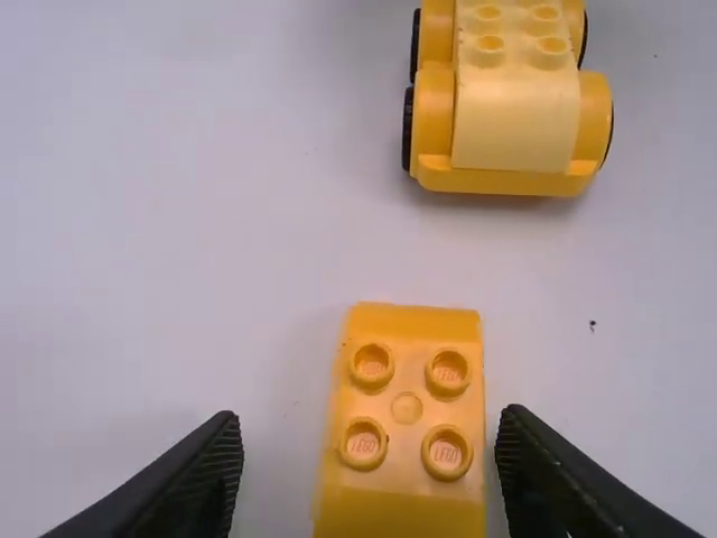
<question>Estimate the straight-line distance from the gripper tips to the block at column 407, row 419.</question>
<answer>About 0.4 in straight-line.</answer>
